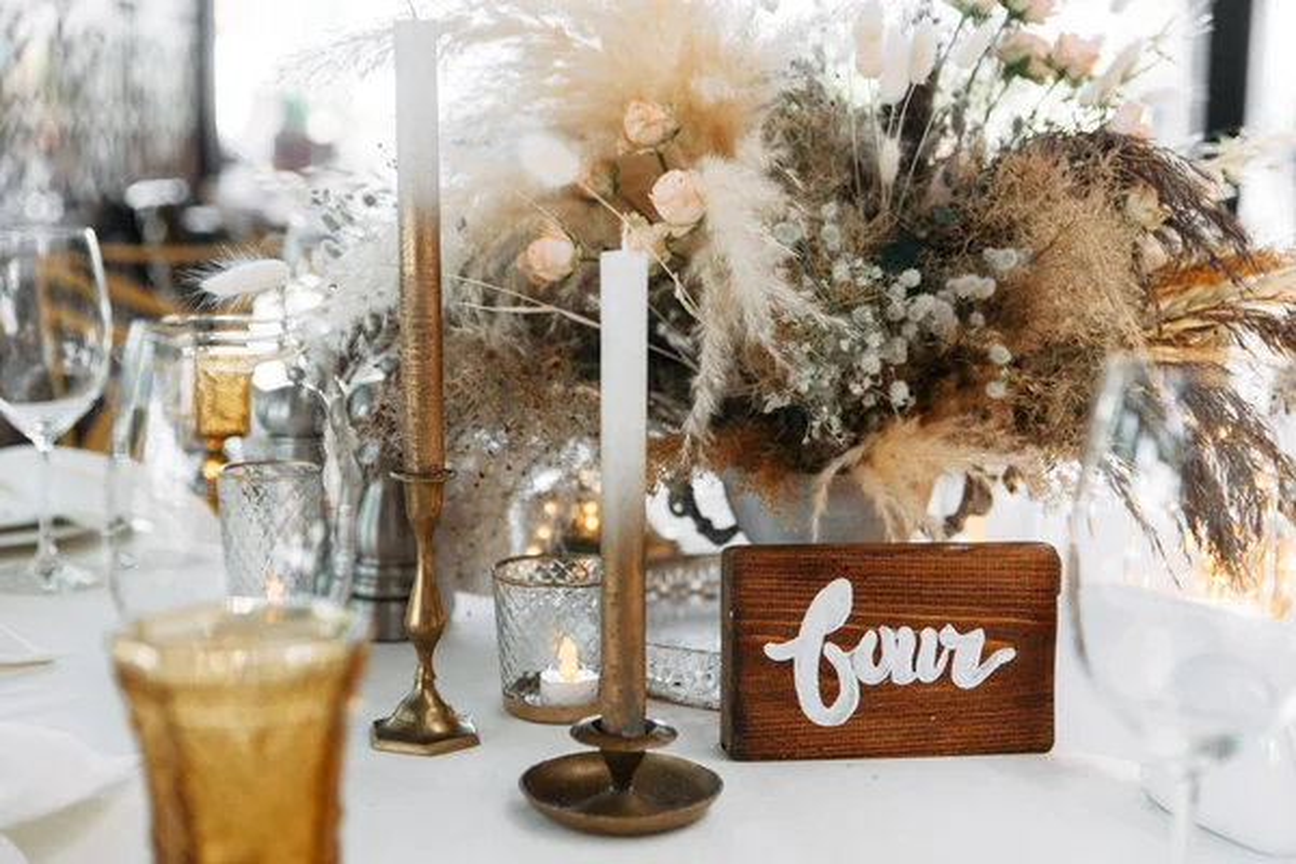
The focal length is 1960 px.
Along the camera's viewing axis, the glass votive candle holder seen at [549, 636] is 100.6 cm out.
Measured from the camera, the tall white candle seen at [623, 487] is 83.8 cm away.
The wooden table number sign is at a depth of 94.3 cm.
